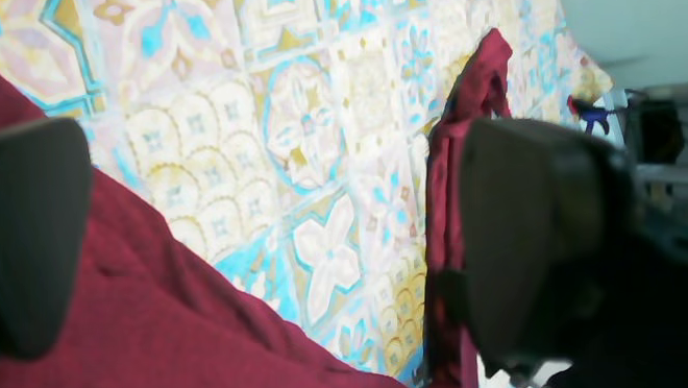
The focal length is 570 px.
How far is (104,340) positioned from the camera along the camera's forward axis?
21.5 cm

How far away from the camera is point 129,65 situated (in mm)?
247

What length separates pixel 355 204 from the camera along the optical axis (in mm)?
414

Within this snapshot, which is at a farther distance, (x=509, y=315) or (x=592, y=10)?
(x=592, y=10)

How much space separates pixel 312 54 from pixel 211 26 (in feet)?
0.298

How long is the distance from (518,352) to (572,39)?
1.011 m

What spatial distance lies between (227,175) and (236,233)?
0.032 meters

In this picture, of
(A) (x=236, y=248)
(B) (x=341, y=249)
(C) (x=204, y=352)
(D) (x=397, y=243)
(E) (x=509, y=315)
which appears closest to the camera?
(E) (x=509, y=315)

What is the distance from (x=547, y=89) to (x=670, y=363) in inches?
33.69

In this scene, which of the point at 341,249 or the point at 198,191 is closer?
the point at 198,191

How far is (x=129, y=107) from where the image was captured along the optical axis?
0.812ft

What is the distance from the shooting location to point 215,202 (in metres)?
0.292

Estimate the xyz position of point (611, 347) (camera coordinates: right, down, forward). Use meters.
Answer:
(0.034, 0.020, 0.077)

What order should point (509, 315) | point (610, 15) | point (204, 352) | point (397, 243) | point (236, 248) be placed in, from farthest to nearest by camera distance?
point (610, 15) > point (397, 243) > point (236, 248) > point (204, 352) > point (509, 315)

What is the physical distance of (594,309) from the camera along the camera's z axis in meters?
0.079

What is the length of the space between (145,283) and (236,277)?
76mm

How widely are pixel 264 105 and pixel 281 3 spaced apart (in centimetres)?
6.6

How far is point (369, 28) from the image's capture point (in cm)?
42.7

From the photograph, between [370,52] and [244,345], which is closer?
[244,345]

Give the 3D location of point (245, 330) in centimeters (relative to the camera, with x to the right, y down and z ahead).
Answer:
(-5.3, 7.3, 30.0)

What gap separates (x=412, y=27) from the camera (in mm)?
488

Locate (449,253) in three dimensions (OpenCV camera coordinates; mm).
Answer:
(94, 54, 525)

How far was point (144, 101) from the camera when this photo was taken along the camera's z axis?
0.254m
